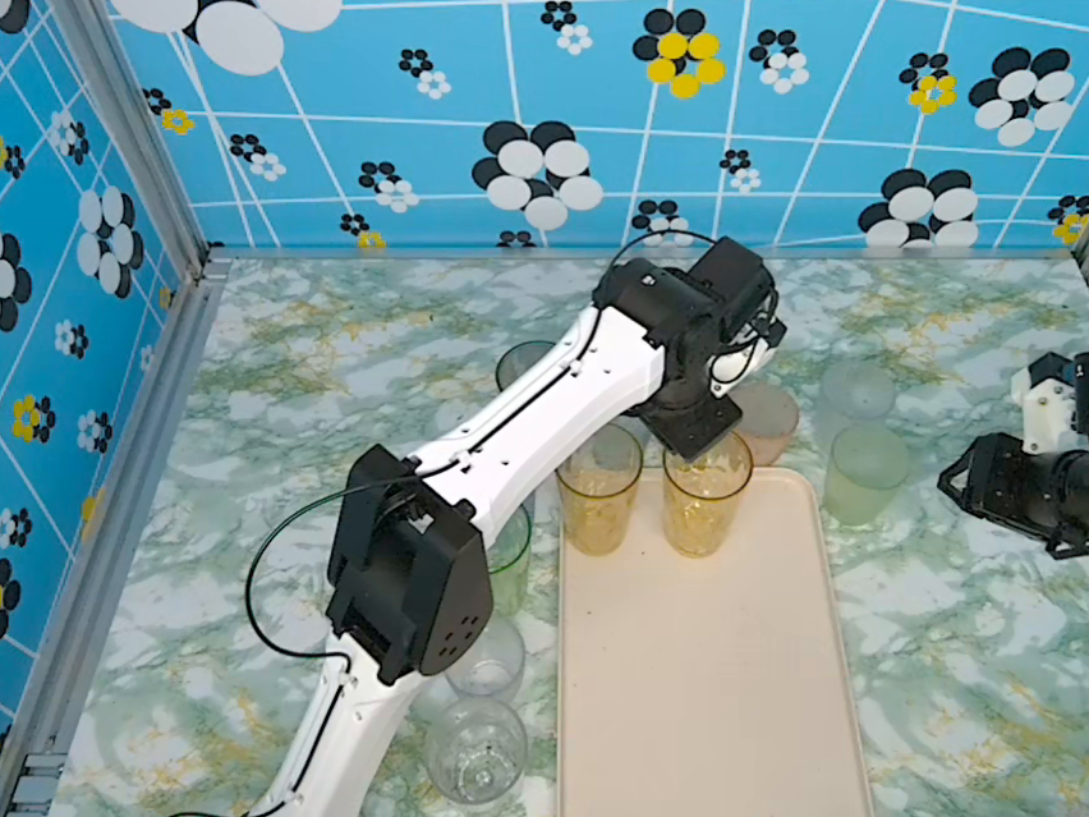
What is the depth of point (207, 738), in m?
0.85
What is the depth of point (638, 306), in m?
0.64
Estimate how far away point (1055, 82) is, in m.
1.07
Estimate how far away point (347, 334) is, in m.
1.15
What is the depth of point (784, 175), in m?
1.19
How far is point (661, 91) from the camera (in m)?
1.09
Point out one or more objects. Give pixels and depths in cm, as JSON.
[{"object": "green frosted glass", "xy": [857, 495], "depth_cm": 99.2}, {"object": "large clear glass", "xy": [476, 748], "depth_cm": 83.8}, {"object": "beige plastic tray", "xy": [699, 711], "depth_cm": 84.9}, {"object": "white frosted glass", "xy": [854, 391], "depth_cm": 103.1}]
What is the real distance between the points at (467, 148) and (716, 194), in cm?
32.4
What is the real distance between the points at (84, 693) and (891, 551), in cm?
79.4
